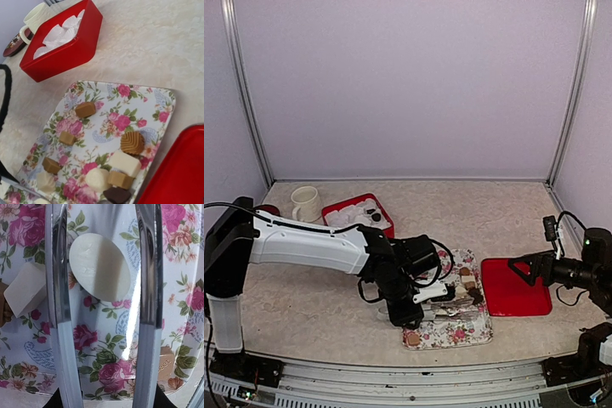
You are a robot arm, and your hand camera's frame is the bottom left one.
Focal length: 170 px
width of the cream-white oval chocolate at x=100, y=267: 2.8 cm.
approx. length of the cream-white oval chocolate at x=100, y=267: 4.0 cm.
